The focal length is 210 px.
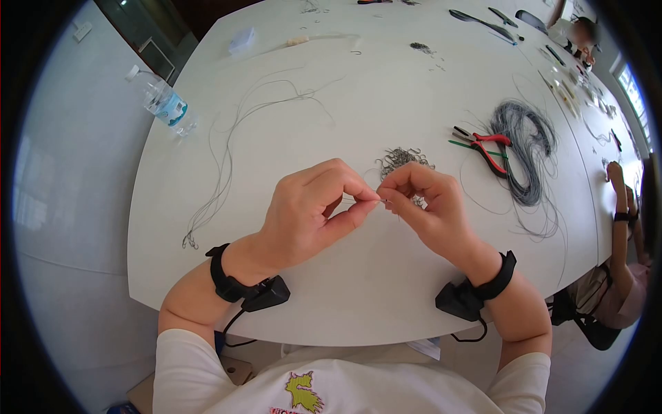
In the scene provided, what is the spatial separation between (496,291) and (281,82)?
1.579 ft

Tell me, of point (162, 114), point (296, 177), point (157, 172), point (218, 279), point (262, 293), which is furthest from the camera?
point (157, 172)

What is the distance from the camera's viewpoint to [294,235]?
0.168 metres

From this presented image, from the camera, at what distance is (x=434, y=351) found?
316mm

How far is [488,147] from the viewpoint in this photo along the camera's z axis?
271mm

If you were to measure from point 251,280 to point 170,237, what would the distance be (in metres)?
0.253

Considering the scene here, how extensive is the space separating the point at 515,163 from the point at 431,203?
24.1 centimetres

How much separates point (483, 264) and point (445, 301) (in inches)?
2.58

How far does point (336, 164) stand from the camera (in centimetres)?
17.0

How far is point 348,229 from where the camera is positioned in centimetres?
18.4

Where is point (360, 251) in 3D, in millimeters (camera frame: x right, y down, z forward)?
(35, 65, 298)

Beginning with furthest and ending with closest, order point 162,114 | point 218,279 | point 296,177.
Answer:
point 162,114, point 218,279, point 296,177

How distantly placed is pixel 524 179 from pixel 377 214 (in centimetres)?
27.8

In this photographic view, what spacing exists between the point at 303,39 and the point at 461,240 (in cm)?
53.2

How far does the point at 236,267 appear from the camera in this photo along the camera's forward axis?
0.194 metres

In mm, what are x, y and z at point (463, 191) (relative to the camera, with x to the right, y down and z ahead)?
(187, -23, 269)

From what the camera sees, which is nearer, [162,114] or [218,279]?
[218,279]

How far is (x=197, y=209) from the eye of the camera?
31.3cm

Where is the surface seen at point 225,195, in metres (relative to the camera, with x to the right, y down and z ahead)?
(-0.181, -0.019, 0.313)

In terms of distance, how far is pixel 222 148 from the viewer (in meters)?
0.336

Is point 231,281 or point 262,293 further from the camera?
point 262,293

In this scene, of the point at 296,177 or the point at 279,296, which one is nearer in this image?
the point at 296,177

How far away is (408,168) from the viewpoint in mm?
192
